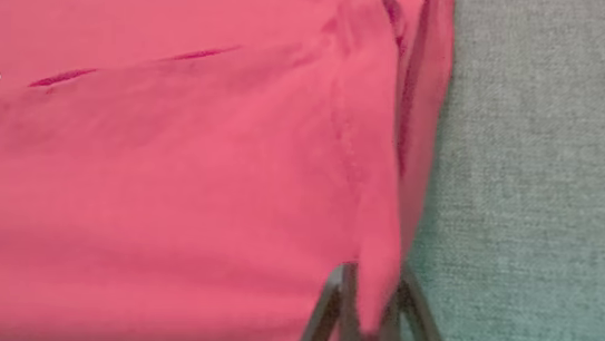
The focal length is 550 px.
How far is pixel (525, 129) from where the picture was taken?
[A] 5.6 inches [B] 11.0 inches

A

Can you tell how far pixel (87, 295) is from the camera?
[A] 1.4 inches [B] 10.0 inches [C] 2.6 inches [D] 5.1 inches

D

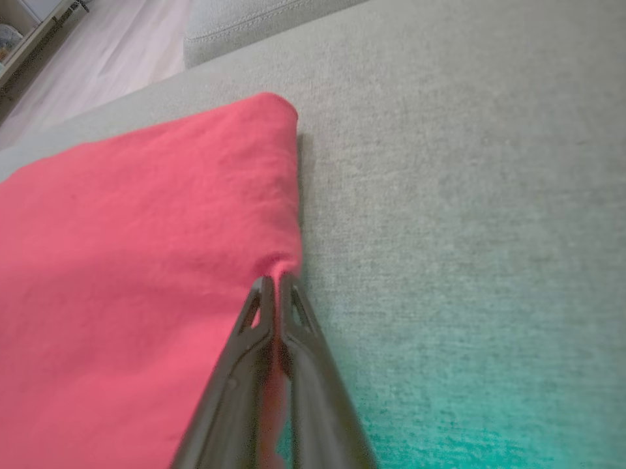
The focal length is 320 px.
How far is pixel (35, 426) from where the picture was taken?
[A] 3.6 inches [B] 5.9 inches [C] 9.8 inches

A

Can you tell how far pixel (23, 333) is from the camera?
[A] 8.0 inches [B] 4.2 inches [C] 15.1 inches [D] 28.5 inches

B

